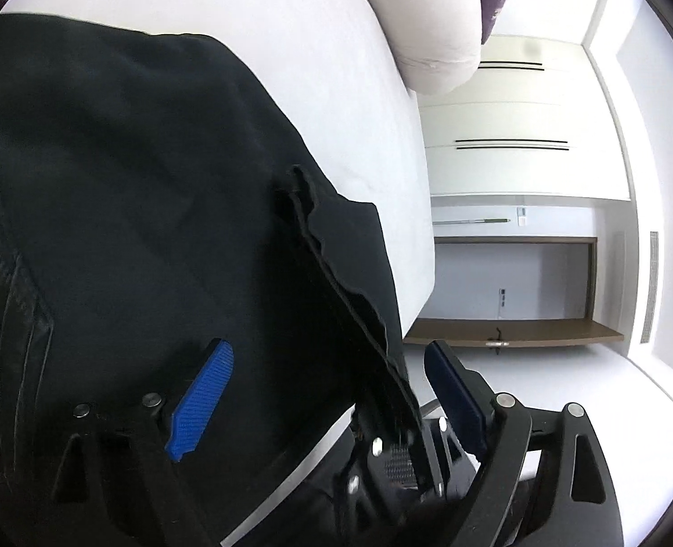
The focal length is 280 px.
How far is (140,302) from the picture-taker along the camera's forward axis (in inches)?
3.69

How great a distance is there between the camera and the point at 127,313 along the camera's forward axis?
88 mm

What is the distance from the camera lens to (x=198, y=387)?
82mm

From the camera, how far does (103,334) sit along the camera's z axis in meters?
0.077

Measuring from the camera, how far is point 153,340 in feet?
0.317

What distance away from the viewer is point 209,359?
0.315 ft

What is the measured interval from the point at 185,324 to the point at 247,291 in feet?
0.144

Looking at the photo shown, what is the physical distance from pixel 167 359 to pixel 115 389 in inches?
1.13

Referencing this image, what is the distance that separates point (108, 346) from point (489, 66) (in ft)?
9.278

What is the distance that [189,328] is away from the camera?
11.4 cm

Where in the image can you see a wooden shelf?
(516, 331)

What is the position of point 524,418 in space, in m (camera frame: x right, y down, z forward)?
(0.054, 0.042, 0.058)

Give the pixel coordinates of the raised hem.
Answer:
(336, 266)

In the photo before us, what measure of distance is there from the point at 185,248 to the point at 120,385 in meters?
0.068

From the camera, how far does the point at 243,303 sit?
0.147 m

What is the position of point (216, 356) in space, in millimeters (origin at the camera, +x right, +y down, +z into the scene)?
(-48, 33, 100)

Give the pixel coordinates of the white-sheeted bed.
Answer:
[336, 90]
